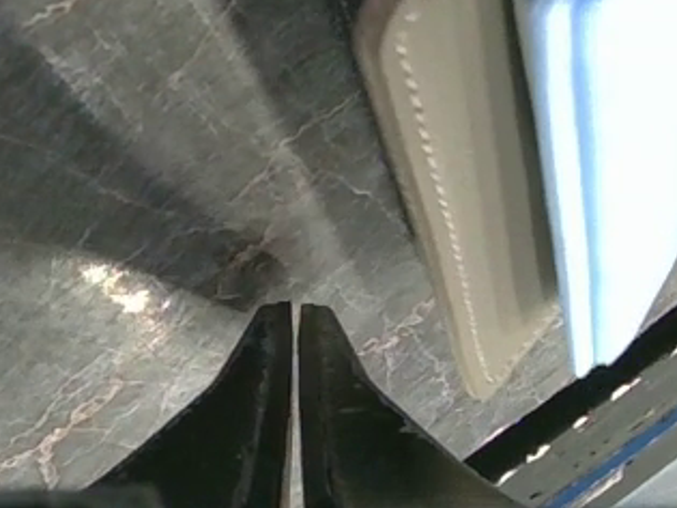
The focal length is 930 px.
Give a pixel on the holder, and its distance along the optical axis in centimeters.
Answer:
[439, 147], 10.5 centimeters

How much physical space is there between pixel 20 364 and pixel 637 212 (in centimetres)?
8.7

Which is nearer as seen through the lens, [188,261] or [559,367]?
[188,261]

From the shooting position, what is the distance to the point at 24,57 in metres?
0.095

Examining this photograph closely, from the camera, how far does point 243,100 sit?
0.384 feet

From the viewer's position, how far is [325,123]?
0.129 m

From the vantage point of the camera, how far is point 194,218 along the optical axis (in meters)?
0.128

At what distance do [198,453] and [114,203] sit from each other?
4.3cm

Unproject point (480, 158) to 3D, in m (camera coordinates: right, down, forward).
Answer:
(0.017, -0.012, 0.113)

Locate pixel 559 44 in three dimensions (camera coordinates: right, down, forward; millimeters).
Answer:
(21, -20, 90)

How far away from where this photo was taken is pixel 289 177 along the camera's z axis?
0.133m

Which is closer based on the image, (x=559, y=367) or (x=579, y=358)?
(x=579, y=358)

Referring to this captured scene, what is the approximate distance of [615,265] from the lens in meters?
0.132

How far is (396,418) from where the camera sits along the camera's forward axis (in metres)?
0.097

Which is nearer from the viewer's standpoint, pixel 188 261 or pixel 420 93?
pixel 420 93

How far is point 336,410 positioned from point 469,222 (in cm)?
3.4

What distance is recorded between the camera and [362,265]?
161mm

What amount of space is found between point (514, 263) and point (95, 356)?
0.063m
